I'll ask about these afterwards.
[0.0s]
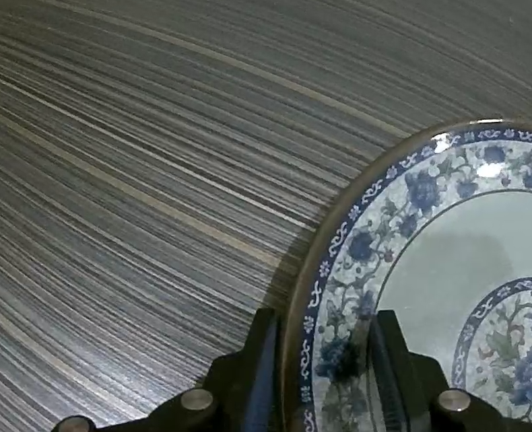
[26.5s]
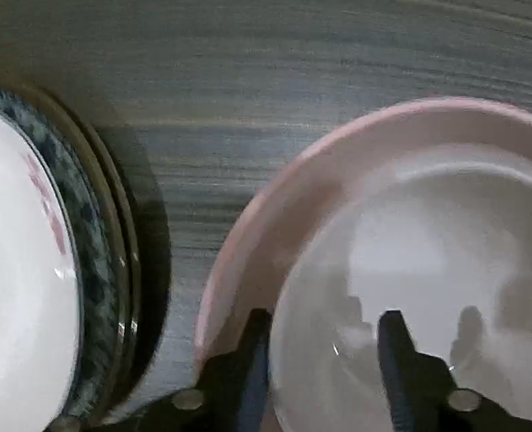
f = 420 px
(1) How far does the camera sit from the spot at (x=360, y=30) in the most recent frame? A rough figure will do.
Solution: Somewhere near 18 centimetres.
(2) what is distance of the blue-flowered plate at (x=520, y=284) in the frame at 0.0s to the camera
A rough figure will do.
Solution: The blue-flowered plate at (x=520, y=284) in the frame at 0.0s sits about 14 centimetres away.
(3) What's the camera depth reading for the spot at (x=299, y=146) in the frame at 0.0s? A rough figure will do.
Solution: It's 17 centimetres away.
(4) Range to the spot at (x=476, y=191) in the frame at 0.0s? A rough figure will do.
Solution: Around 14 centimetres.
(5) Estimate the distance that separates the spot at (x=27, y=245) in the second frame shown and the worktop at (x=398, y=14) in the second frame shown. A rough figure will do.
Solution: Straight line: 20 centimetres.
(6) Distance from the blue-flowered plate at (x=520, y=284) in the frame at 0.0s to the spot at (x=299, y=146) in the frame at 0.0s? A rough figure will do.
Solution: Around 10 centimetres.
